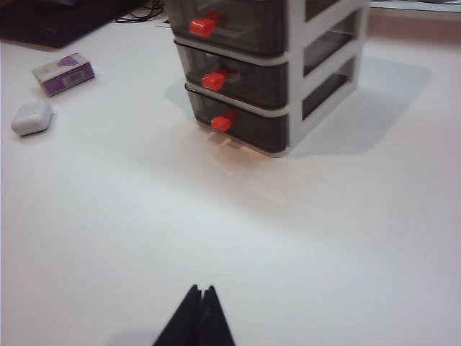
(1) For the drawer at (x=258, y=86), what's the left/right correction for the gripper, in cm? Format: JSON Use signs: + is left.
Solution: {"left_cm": -2.4}
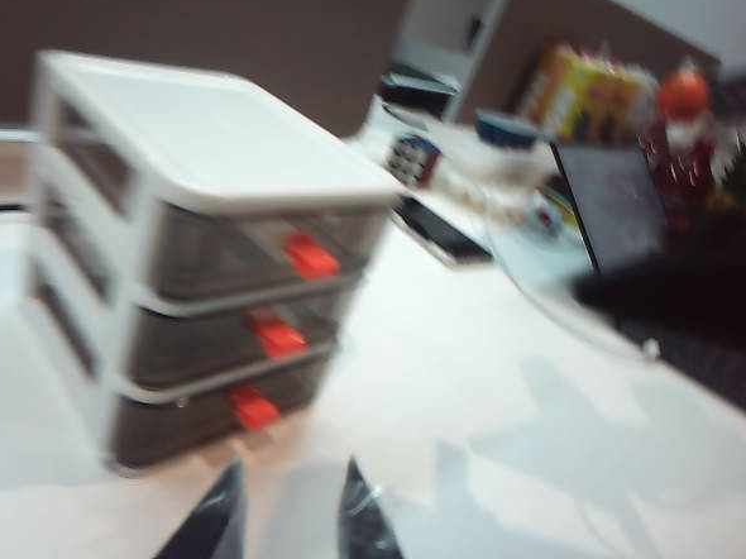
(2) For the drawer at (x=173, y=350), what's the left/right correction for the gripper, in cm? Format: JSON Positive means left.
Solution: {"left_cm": 7.2}
